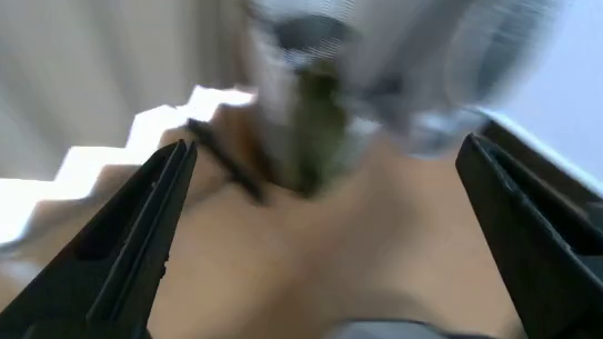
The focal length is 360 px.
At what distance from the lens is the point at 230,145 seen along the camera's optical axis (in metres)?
1.067

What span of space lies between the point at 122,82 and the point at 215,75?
11.32 inches

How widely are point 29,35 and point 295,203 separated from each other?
2.239 ft

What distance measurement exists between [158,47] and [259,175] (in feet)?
1.364

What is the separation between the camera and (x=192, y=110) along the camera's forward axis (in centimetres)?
111.2

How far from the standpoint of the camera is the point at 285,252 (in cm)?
90.3

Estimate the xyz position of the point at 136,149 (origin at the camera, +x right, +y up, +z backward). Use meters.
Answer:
(-0.463, 0.057, -1.011)

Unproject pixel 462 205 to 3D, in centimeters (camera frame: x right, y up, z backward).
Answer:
(47.3, -10.4, -107.3)

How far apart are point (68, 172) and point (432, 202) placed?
0.995 meters

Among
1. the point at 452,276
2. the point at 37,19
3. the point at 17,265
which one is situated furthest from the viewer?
the point at 452,276

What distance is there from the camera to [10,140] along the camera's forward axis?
0.757 metres

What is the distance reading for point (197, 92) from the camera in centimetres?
109.4

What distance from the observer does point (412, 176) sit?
111.0 centimetres

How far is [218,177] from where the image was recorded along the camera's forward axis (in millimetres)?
997

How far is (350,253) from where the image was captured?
92.1cm

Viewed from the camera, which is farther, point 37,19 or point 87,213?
point 87,213

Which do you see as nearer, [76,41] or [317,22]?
[76,41]

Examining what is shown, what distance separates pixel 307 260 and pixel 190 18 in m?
0.661

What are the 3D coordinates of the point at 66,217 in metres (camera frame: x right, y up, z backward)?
(-0.571, -0.115, -0.873)

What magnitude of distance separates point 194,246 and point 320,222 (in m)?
0.322

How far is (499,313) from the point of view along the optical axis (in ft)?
2.936

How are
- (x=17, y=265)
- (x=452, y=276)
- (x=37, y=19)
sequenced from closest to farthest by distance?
(x=37, y=19)
(x=17, y=265)
(x=452, y=276)
